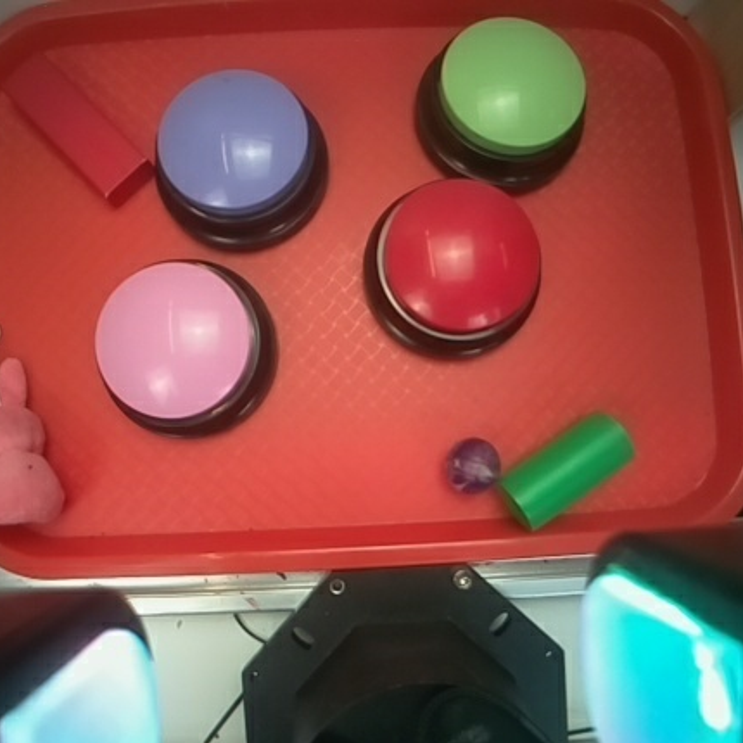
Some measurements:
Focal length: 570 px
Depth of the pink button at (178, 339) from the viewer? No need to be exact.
25 cm.
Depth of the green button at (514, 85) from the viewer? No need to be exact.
26 cm.
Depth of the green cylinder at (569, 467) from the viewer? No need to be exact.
26 cm.
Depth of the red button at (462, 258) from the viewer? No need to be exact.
25 cm.
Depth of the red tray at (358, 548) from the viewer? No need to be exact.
27 cm.
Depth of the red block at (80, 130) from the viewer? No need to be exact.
28 cm.
